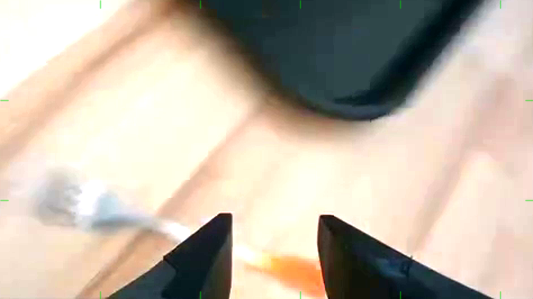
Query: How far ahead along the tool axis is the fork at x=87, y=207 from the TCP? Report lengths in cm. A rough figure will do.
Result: about 7 centimetres
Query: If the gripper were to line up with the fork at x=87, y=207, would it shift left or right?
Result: left
